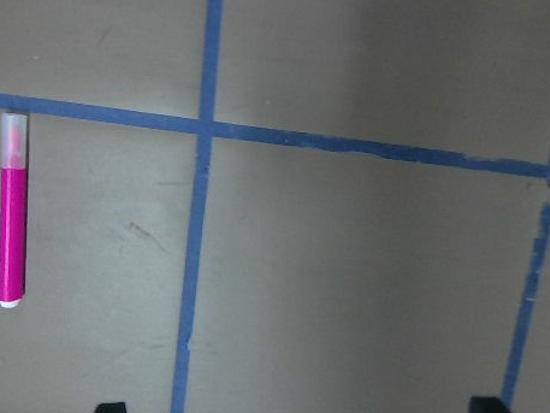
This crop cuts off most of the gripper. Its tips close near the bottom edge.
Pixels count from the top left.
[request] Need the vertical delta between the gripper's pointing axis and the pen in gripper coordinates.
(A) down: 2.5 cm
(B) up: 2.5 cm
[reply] B
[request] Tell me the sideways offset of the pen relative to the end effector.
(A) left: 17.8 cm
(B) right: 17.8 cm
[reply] A
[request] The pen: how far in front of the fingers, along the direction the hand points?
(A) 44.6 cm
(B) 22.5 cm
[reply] B
